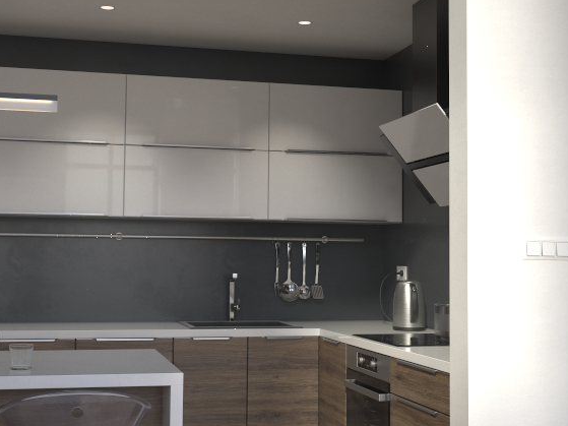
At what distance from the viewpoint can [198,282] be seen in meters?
5.38

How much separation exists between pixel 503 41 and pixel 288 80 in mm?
2425

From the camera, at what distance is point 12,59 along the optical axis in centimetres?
517

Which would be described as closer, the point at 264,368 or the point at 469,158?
the point at 469,158

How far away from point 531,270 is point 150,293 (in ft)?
8.69

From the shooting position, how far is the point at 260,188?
5.18 meters

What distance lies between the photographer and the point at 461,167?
327 cm

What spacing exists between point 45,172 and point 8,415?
94.3 inches

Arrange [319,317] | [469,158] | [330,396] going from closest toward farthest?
1. [469,158]
2. [330,396]
3. [319,317]

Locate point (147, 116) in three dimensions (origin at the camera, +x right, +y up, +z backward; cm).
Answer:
(-76, 54, -503)

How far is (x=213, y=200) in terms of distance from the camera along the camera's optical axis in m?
5.11

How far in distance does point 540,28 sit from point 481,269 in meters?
0.92

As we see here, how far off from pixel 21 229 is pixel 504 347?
3.00 m

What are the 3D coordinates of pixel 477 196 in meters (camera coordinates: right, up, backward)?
(0.69, 0.06, -3.24)

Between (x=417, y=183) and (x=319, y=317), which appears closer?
(x=417, y=183)

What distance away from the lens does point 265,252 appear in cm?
549

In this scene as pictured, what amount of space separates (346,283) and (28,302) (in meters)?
1.91

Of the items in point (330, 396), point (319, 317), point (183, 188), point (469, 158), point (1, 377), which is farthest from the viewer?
point (319, 317)

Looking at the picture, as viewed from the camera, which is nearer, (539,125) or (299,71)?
(539,125)

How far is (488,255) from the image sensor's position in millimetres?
3233

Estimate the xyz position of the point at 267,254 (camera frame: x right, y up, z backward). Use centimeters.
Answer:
(-10, -25, -550)

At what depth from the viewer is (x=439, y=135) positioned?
4.15m

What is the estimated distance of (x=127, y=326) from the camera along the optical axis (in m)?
4.89
